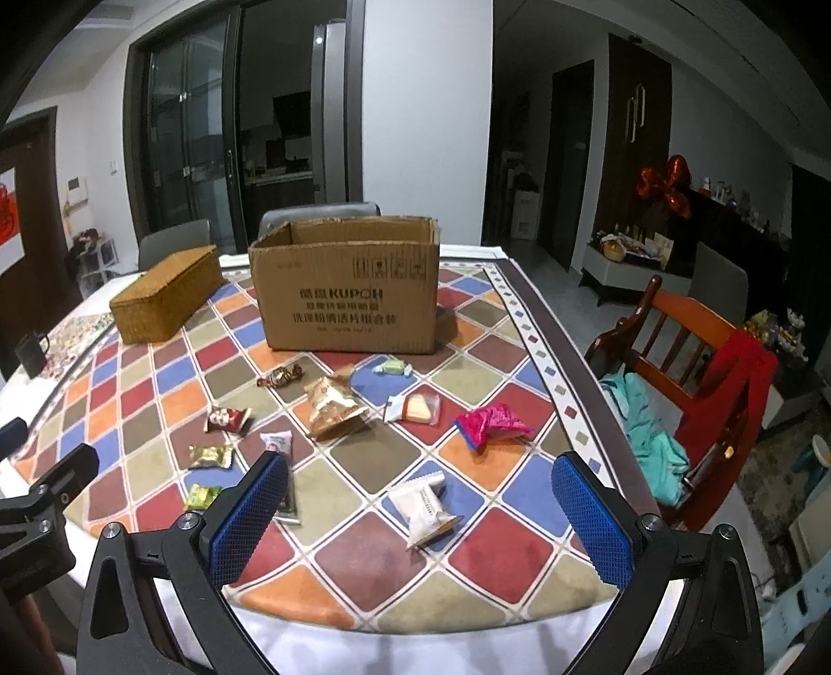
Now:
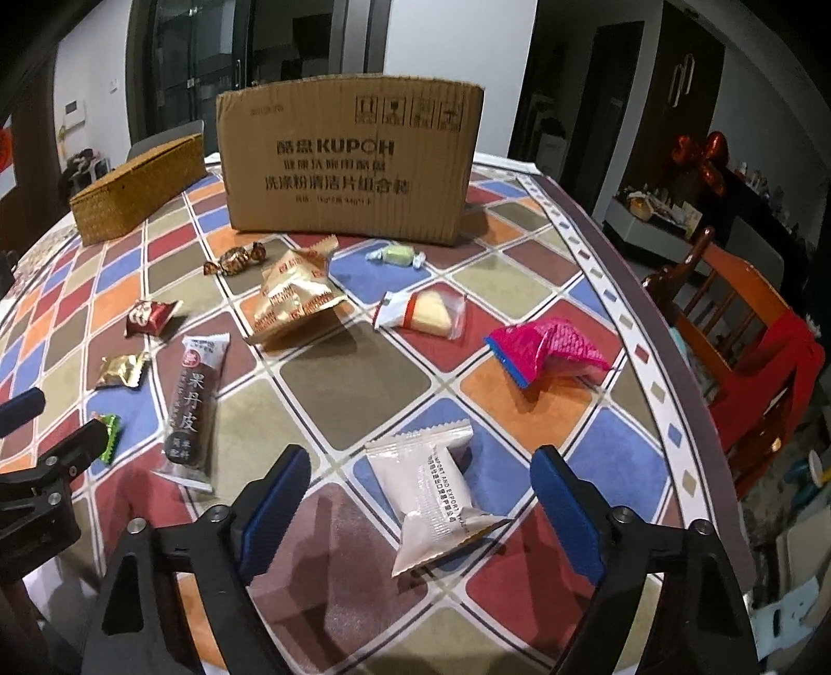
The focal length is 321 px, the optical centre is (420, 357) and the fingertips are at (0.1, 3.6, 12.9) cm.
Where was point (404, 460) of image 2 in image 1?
[407, 495]
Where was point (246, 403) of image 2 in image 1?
[312, 473]
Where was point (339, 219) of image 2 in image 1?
[350, 342]
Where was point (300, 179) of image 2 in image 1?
[320, 316]
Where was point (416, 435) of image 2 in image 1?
[413, 482]
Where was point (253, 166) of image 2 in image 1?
[282, 304]
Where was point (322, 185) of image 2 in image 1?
[336, 320]
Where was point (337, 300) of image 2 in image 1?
[361, 410]
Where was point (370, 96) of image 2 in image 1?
[362, 259]
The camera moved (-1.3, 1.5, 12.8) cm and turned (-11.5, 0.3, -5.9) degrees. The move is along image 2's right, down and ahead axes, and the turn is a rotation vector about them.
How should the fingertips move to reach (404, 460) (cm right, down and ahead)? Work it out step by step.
Match in image 1: (407, 495)
Lens distortion: too large to triangulate
Depth by eye ≈ 12.7 cm
Right of the camera = (x - centre x) * depth / focal length = (404 - 420) * 12.7 / 321 = -0.6 cm
Down from the camera = (y - centre y) * depth / focal length = (460 - 357) * 12.7 / 321 = 4.1 cm
From the fingertips = (right, down, depth) - fingertips = (-0.6, 4.1, 12.7) - (0.1, 3.6, 12.9) = (-0.7, 0.5, -0.2) cm
Would closing now pinch that exact spot? yes
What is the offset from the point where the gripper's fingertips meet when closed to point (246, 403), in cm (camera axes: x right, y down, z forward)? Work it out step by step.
Match in image 1: (312, 473)
Lens distortion: large, but it has little effect on this depth
Without the rotation = (312, 473) rotated by (11.5, -0.3, 5.9) degrees = (308, 393)
Disparity in x = 308 - 246 = 62 px
Pixels from centre = 308 - 420 = -112 px
Depth = (focal length * move right - pixels from centre * move ahead) / disparity = (321 * (-1.3) - (-112) * 12.8) / 62 = (-417.3 - (-1433.6)) / 62 = 1016.3 / 62 = 16.4 cm
Right of the camera ≈ -10.1 cm
Down from the camera ≈ 2.6 cm
From the fingertips = (right, down, depth) - fingertips = (-10.1, 2.6, 16.4) - (0.1, 3.6, 12.9) = (-10.2, -1.0, 3.5) cm
Would closing now pinch that exact spot? no
